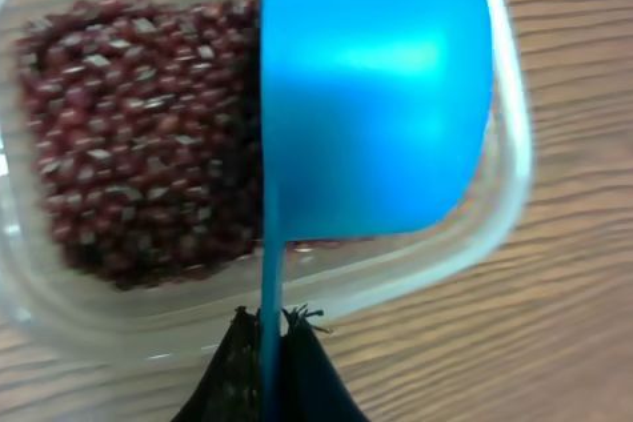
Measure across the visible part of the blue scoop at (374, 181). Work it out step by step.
Real span ~ 4.7 cm
Opposite edges: (265, 181), (470, 182)
Span in pixels = sqrt((470 - 265)**2 + (182 - 181)**2) = 205 px
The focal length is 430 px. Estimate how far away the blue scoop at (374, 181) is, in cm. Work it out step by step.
Depth = focal length * real span / span in pixels = 430 * 4.7 / 205 = 9.9 cm
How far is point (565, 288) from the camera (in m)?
0.232
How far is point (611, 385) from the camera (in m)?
0.238
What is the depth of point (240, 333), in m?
0.079
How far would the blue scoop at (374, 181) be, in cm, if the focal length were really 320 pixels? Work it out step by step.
Depth = focal length * real span / span in pixels = 320 * 4.7 / 205 = 7.3 cm
